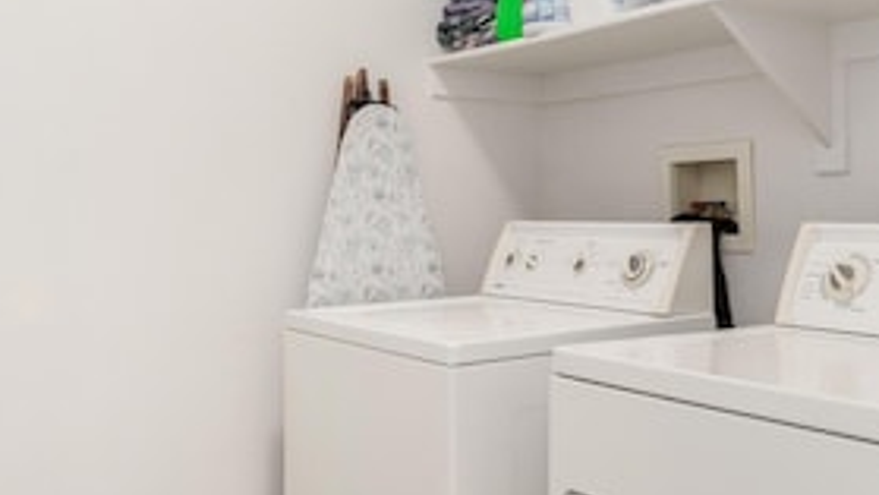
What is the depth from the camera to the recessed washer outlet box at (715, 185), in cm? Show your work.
Edges: (728, 139), (728, 251)
Physical size across the view ≈ 25.8 cm
Size in the image = 251 - 139 = 112 px
Focal length ≈ 910 px
Distance = focal length × physical size / size in the image = 910 × 25.8 / 112 = 209.6 cm
